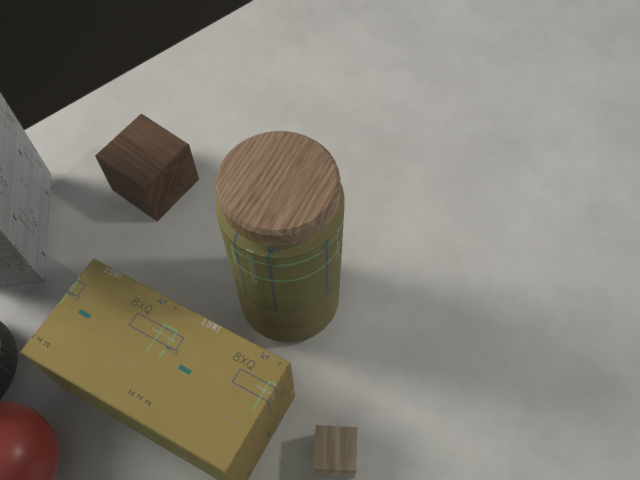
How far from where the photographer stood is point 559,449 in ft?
1.377

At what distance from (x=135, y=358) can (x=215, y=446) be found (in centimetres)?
6.7

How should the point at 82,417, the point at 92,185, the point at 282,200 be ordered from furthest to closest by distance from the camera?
the point at 92,185 > the point at 82,417 > the point at 282,200

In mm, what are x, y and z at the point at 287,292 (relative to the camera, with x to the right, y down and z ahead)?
(-18, 29, 375)

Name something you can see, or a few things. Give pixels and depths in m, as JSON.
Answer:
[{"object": "box", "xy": [164, 371], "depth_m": 0.370}, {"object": "block", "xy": [148, 166], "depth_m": 0.464}]

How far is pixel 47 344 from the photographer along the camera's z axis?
0.378m

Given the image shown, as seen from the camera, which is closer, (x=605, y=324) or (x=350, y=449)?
(x=350, y=449)

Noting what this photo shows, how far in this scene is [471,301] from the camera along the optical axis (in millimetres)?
467

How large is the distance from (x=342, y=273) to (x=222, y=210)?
6.34 inches

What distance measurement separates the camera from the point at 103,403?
37.3 centimetres

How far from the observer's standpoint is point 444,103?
54.8 centimetres

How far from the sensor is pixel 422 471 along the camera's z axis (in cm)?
41.4

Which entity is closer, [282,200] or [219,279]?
[282,200]

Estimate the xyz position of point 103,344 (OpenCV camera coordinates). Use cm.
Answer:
(-12.0, 5.8, 37.8)

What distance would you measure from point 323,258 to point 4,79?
0.729 meters

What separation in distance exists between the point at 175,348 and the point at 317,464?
4.17 inches

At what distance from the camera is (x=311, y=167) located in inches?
13.34

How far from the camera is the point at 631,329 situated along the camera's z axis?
0.457 metres
